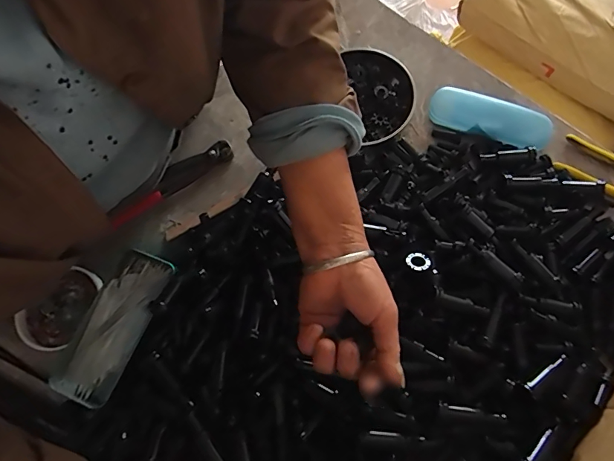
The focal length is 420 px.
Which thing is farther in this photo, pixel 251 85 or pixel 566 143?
pixel 566 143

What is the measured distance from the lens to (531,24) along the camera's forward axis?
3.667 feet

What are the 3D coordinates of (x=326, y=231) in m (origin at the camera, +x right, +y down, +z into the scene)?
(0.018, 0.000, 0.344)

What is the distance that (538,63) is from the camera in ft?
3.79

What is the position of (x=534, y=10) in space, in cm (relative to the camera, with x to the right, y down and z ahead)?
(65.5, -63.2, 111.5)

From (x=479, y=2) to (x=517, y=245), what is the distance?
1064 millimetres

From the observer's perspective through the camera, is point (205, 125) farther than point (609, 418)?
Yes

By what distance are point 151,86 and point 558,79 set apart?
127.6cm

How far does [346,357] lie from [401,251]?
0.13 m

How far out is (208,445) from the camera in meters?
0.42

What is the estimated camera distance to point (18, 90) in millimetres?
215

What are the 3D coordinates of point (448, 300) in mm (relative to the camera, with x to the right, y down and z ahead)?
(141, 69, 404)

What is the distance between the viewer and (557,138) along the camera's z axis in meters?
0.50

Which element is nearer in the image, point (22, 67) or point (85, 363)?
point (22, 67)

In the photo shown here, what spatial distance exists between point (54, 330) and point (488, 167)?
1.722ft

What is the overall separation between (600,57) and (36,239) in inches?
52.93

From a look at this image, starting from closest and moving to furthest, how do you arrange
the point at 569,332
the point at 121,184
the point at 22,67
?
1. the point at 22,67
2. the point at 121,184
3. the point at 569,332

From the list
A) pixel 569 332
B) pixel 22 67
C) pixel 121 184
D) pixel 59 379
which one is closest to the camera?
pixel 22 67

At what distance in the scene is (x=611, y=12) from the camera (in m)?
1.04

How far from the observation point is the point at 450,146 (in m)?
0.51

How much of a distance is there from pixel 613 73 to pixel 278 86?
1.17m

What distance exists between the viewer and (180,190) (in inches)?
21.58

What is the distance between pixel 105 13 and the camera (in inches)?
8.51
